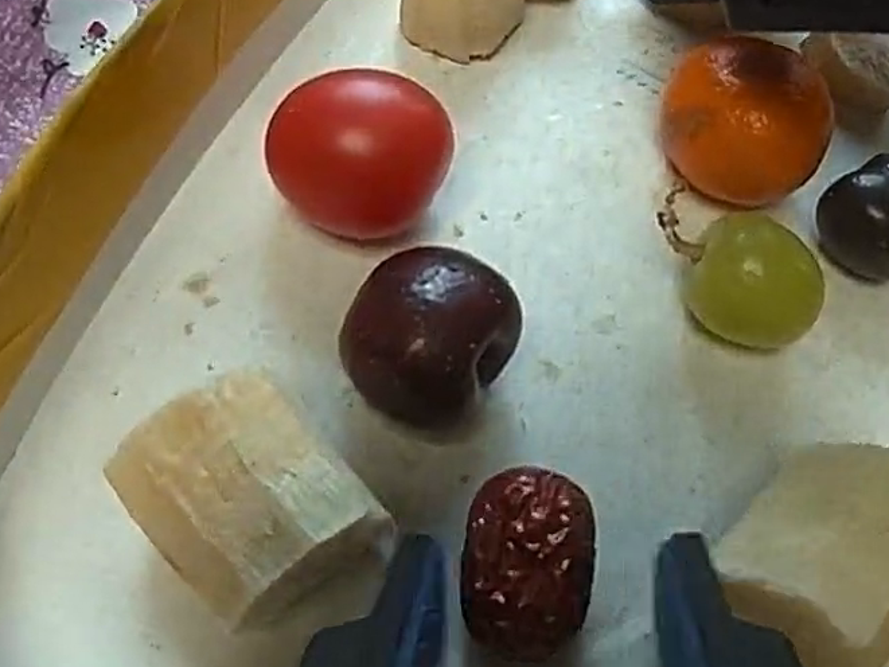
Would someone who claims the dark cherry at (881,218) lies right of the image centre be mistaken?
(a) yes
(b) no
b
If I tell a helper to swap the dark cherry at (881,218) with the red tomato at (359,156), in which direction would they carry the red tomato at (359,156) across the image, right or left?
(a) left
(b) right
b
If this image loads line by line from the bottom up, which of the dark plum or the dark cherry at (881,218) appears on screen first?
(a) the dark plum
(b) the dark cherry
a
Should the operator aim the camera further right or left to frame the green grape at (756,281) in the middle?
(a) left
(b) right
b
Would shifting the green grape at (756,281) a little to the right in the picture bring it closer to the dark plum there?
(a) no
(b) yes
a
